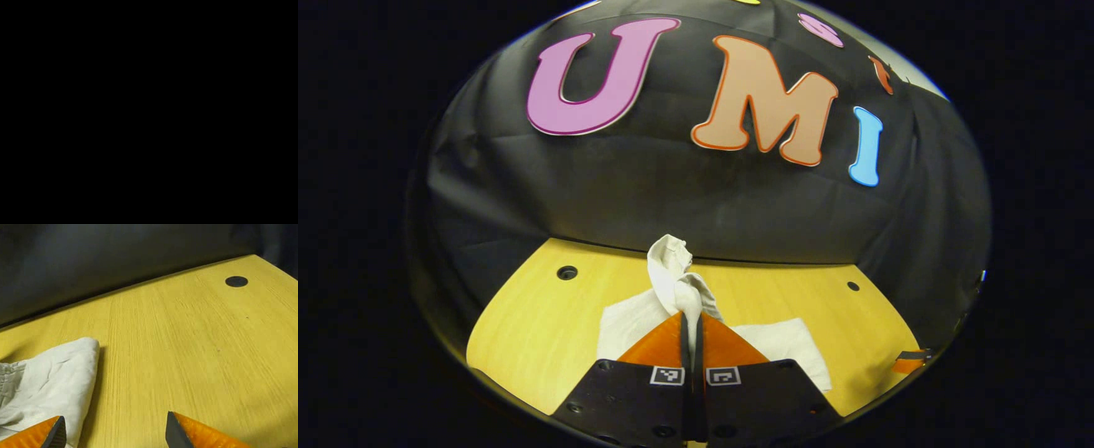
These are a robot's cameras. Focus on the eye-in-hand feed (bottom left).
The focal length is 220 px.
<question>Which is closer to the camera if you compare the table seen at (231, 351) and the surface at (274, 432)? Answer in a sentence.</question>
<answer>I'd say the surface at (274, 432).</answer>
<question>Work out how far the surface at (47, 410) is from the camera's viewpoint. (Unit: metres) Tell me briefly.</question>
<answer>0.267 m or so.</answer>
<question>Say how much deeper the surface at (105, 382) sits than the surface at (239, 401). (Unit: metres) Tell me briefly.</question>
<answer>Looks like 0.090 m.</answer>
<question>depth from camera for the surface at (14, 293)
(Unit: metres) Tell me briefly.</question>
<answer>Roughly 0.540 m from the viewpoint.</answer>
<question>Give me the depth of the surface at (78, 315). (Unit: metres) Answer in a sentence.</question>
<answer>That's 0.564 m.</answer>
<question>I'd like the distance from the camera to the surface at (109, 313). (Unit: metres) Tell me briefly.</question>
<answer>0.523 m or so.</answer>
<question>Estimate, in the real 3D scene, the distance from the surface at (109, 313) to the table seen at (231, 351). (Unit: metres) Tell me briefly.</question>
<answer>Best guess: 0.316 m.</answer>
